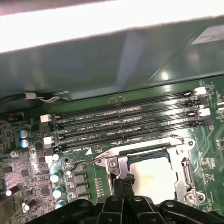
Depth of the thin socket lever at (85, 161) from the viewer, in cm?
18.5
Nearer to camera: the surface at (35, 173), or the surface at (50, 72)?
surface at (50, 72)
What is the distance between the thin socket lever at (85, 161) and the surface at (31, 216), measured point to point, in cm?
7.6
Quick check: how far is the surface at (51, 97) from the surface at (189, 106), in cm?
13.5
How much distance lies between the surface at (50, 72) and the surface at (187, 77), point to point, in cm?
12.5
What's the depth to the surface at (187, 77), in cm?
17.2
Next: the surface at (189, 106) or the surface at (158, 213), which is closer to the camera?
surface at (158, 213)
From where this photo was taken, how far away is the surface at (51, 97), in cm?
16.4
